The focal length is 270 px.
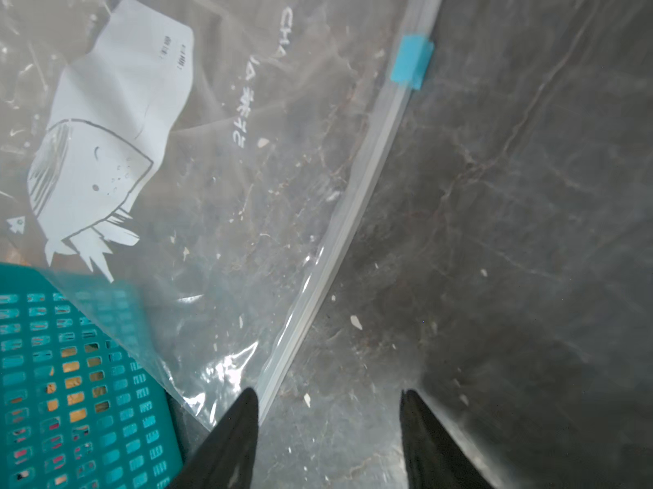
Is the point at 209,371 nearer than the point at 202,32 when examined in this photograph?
No

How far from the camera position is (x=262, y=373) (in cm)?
15.4

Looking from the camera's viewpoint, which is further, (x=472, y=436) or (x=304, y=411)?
(x=304, y=411)

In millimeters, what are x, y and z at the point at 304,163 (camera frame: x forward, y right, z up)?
(130, -10, 36)

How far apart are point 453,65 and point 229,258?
0.141m

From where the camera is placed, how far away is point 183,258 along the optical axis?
17.8 centimetres

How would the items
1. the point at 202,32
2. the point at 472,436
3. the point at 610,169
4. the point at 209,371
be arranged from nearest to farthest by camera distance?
the point at 610,169
the point at 472,436
the point at 202,32
the point at 209,371

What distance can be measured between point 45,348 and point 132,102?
16.0 centimetres

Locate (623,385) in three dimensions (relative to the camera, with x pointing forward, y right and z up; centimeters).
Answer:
(7.0, 7.8, -3.5)

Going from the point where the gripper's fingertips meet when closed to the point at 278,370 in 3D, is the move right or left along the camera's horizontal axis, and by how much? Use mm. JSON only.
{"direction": "left", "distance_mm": 29}

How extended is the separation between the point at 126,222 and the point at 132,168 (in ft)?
0.102

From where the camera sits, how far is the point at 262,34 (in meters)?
0.137

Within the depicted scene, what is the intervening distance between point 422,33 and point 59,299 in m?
0.277

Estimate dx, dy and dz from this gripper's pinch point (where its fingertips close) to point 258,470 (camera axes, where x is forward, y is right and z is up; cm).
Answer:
(-2.7, -1.9, -0.1)

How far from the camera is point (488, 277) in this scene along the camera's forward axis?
0.088 m

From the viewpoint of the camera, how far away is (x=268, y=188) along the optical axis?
145 mm

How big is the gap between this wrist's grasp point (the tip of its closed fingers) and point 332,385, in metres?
0.034

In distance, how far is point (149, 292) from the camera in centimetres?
19.0

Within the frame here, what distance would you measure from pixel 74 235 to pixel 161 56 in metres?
0.117

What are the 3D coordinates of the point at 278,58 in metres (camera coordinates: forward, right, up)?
(0.135, -0.023, 0.085)

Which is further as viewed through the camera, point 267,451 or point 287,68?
point 287,68

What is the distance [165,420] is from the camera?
0.213 metres

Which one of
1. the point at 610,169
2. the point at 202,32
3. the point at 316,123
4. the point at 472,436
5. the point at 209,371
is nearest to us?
the point at 610,169

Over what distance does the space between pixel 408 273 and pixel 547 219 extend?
4.5cm

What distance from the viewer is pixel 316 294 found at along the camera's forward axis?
0.131m

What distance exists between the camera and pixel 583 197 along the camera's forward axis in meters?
0.075

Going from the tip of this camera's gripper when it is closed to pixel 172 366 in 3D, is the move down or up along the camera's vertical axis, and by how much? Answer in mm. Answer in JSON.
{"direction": "down", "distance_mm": 32}
